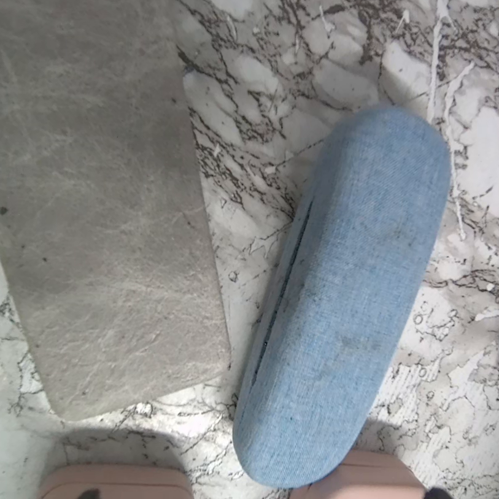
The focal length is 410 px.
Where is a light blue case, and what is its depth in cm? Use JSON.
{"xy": [361, 235], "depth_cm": 15.4}
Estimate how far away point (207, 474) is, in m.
0.202
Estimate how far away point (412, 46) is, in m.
0.181
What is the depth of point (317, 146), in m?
0.180
